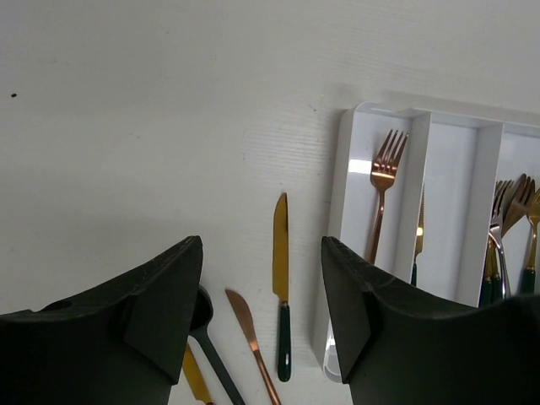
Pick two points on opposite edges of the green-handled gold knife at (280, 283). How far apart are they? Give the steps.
True size: about 19.0 cm
Edges: (279, 200), (283, 381)
Size in pixels = sqrt((283 - 279)^2 + (381 - 200)^2) = 181 px
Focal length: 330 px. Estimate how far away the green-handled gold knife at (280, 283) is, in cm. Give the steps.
Depth = focal length * true size / size in pixels = 330 * 19.0 / 181 = 34.6 cm
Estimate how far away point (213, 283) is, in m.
0.33
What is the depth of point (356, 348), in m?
0.09
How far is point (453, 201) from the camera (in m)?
0.36
